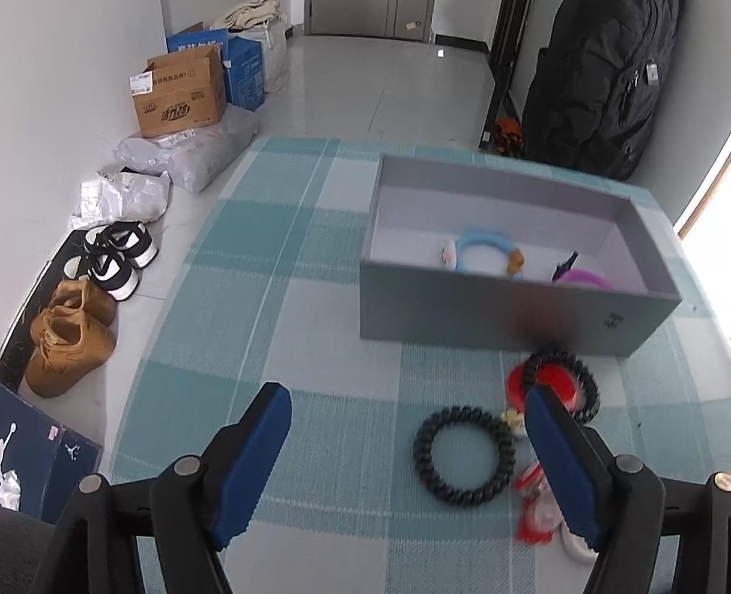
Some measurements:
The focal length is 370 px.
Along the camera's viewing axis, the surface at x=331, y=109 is 50.4 inches out.
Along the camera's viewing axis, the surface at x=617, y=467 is 2.4 inches out.
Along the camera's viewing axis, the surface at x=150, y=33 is 31.9 inches out.
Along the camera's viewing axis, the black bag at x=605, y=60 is 13.7 inches out.
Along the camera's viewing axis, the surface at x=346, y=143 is 13.4 inches out.
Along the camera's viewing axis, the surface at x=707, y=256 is 15.3 inches out.
